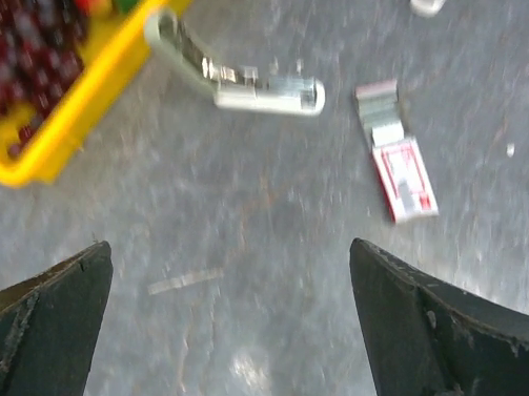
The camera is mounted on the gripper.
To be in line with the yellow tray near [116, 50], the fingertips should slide 10.0 centimeters to the left.
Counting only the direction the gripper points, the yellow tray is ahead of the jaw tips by 24.6 centimeters.
